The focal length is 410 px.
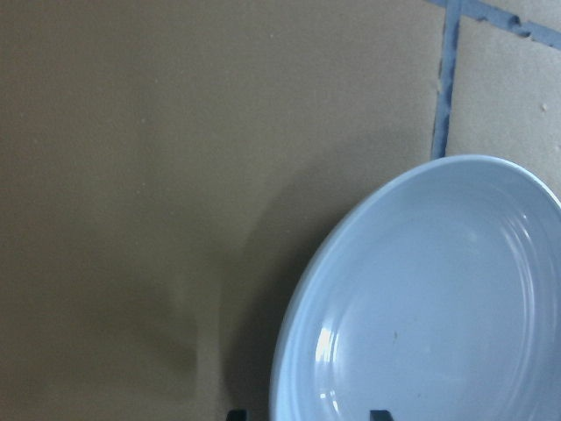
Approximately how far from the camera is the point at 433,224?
20.9cm

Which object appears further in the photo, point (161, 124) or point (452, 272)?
point (452, 272)

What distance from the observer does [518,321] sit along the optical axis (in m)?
0.244

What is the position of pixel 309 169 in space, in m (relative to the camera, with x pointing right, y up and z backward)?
(0.013, 0.019, -0.183)

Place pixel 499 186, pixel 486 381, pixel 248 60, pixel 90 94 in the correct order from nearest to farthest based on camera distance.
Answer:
pixel 90 94, pixel 248 60, pixel 499 186, pixel 486 381

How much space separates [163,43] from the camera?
15.4 cm

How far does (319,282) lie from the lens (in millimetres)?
180

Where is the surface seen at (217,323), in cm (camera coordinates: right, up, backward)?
(-2.7, -4.6, -17.2)

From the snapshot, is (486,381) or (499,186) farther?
(486,381)

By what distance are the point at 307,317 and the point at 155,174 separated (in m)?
0.089

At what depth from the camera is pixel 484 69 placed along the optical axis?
0.222 metres

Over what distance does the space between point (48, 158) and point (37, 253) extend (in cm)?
3.4

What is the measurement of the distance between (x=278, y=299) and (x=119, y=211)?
0.077 m

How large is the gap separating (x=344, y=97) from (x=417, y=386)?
0.154m

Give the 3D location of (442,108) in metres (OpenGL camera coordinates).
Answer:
(0.084, 0.055, -0.212)

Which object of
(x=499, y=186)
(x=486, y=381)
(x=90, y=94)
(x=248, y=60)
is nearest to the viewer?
(x=90, y=94)

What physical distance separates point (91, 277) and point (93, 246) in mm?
11

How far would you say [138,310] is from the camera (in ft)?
0.520

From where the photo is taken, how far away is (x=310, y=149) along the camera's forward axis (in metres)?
0.183

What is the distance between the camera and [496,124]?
0.229 m

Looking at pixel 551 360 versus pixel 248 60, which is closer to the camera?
pixel 248 60

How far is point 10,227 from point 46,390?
61 millimetres

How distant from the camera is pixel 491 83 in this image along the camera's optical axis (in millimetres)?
225
